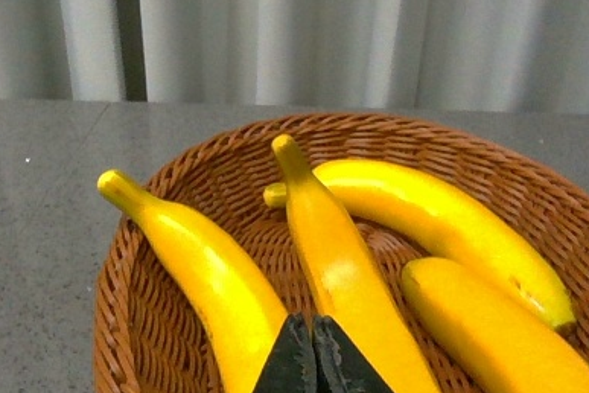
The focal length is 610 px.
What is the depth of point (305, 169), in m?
0.297
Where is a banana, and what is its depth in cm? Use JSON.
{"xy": [397, 197], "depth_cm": 37.1}
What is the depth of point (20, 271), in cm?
37.5
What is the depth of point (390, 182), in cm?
37.8
